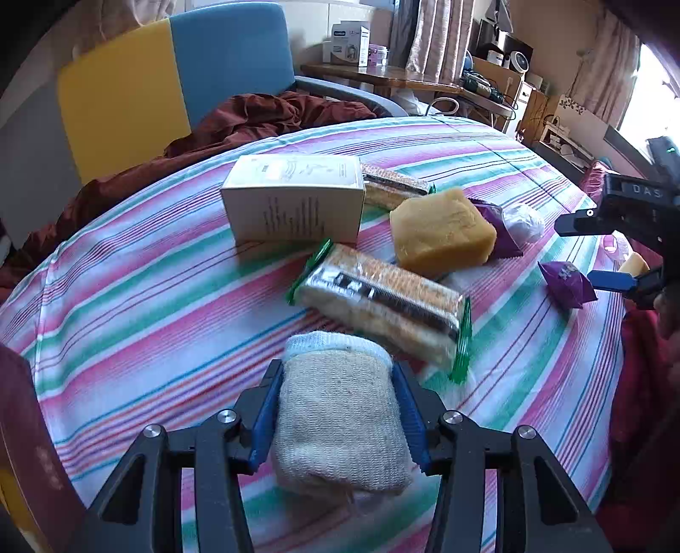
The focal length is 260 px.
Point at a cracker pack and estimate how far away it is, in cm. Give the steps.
Position in the image: (382, 304)
Opposite edges: (307, 266), (468, 342)
Apparent size = √((468 − 307)² + (342 − 266)²) = 178 px
Real size ≈ 10.4 cm
Distance from the camera = focal length × real size ÷ apparent size = 260 × 10.4 ÷ 178 = 15.2 cm
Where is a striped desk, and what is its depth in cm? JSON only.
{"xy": [141, 289], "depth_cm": 15.8}
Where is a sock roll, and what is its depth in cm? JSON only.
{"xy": [340, 417], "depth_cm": 8.6}
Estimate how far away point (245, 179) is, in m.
0.157
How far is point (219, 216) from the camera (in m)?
0.206
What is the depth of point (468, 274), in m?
0.184
